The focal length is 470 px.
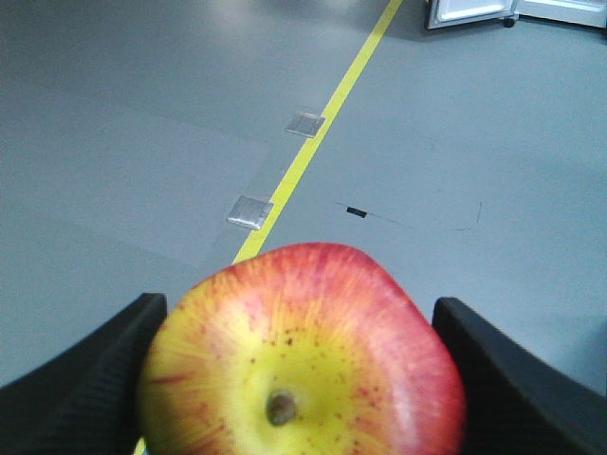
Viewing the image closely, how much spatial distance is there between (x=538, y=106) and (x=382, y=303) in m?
1.858

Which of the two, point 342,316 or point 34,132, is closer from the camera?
point 342,316

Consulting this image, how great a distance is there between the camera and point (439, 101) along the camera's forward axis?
1.762 meters

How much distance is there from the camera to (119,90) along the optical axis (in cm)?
193.8

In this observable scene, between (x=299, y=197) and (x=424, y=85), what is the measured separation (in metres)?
0.727

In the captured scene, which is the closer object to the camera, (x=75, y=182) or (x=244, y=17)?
(x=75, y=182)

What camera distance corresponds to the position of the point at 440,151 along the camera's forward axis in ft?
5.273

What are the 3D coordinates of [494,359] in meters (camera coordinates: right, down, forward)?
(0.038, 0.029, 0.092)

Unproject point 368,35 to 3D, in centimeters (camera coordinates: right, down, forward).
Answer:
(29.3, -77.9, 206.8)

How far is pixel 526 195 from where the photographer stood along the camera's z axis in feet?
4.805

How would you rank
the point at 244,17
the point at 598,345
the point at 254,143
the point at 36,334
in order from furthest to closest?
the point at 244,17, the point at 254,143, the point at 36,334, the point at 598,345

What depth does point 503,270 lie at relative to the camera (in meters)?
1.307

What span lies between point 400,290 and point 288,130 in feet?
5.381

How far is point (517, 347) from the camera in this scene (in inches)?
4.07

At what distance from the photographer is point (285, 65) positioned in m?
1.969

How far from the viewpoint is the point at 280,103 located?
181.8cm

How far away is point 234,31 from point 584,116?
1477 millimetres

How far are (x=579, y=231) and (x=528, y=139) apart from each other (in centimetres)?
39.0

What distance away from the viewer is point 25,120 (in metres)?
1.847

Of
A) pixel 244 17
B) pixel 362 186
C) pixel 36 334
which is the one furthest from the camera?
pixel 244 17

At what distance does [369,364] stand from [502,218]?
1.445 m

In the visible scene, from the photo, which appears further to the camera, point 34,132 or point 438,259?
point 34,132

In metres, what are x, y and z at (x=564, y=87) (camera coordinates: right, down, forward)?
(0.984, -0.468, 1.766)
